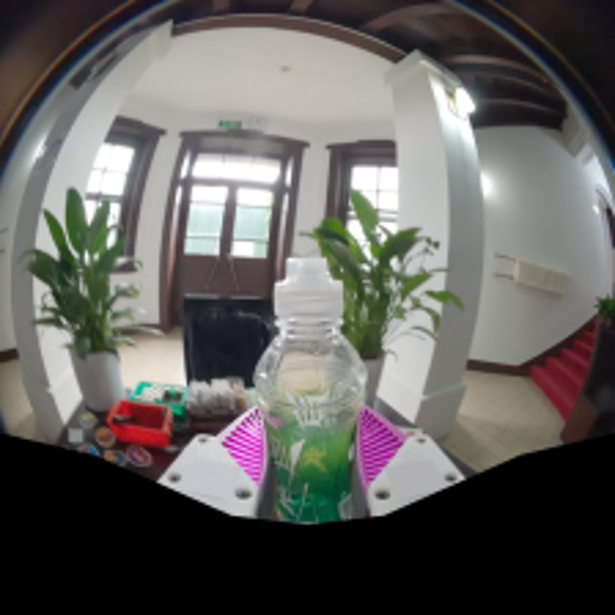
- How far is the spot at x=498, y=281 from me, looking through this camera (m)?
- approximately 2.59 m
- The spot at x=319, y=432 further away than the spot at x=262, y=210? Answer yes or no.
- no
- Which sits in front relative to the camera, the spot at x=242, y=270 or the spot at x=457, y=380?
- the spot at x=457, y=380
